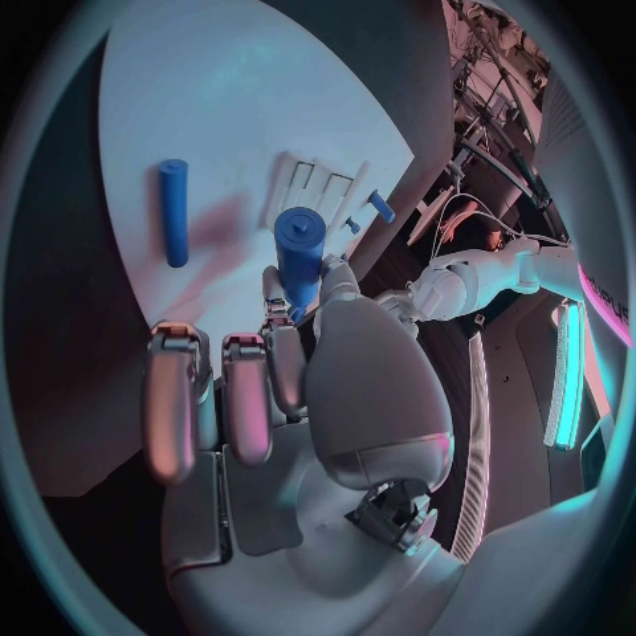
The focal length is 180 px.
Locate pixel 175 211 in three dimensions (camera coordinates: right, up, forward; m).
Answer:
(-0.069, 0.043, 0.068)

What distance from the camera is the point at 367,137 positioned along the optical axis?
146mm

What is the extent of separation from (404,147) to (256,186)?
24.6cm

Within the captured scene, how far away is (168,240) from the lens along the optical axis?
3.05 inches

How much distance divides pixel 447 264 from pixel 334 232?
25.3 cm

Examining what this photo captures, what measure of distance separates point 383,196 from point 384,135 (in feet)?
0.433

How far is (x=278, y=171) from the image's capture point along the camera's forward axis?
0.116 m

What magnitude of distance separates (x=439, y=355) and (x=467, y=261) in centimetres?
183.3

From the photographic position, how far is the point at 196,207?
0.293 feet

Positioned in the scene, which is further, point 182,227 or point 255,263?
point 255,263

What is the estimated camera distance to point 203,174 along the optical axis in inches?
3.10

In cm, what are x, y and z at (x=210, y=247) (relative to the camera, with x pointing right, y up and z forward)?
(-7.8, 4.2, 11.8)

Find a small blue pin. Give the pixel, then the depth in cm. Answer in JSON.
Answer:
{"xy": [382, 206], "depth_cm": 22.6}

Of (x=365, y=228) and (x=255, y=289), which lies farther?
(x=365, y=228)

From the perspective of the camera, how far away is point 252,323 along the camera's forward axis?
26.7 cm

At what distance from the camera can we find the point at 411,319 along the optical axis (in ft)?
1.179

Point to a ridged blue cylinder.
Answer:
[301,253]

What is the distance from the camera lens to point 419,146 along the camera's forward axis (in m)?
0.236

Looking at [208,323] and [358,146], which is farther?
[208,323]

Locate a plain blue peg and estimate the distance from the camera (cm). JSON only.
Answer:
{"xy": [172, 211], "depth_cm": 6.8}
